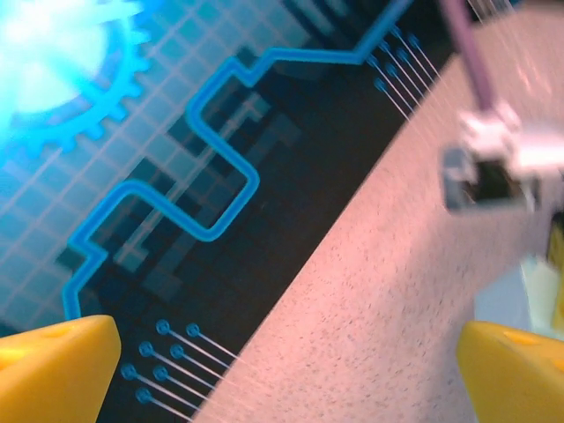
excess range of the point at (380, 167) relative to the point at (124, 164): 0.134 m.
viewer distance to the back panel at (177, 176): 0.478 m.
dist the back panel at (177, 176) to the point at (199, 364): 0.280 m.
